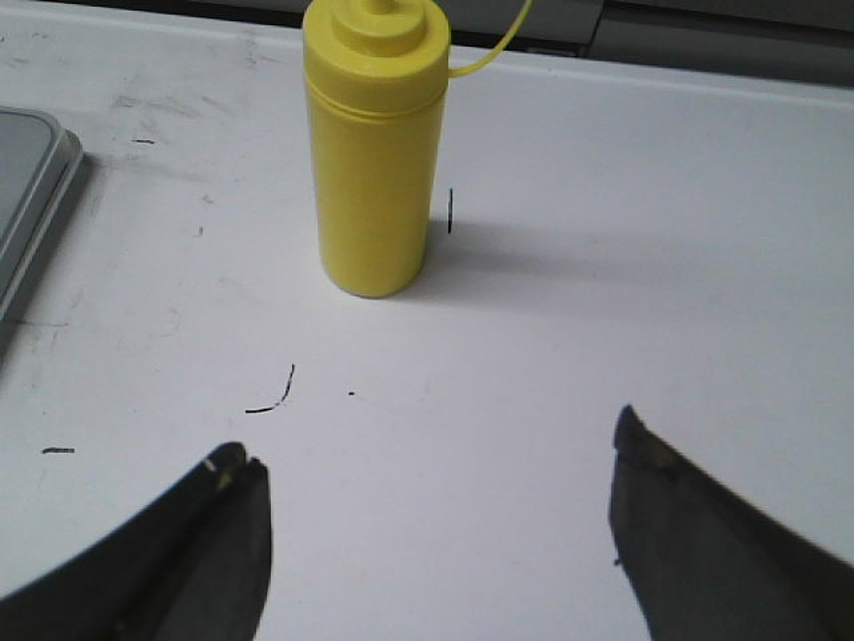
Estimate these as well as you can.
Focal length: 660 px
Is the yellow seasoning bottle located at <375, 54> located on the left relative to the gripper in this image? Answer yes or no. Yes.
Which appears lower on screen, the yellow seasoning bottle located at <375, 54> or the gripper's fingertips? In the picture, the gripper's fingertips appear lower than the yellow seasoning bottle located at <375, 54>.
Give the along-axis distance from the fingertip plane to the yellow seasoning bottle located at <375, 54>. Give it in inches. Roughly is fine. 7 inches.
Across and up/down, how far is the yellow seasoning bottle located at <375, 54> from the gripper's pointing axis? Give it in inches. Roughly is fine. Left by 1 inch; up by 3 inches.
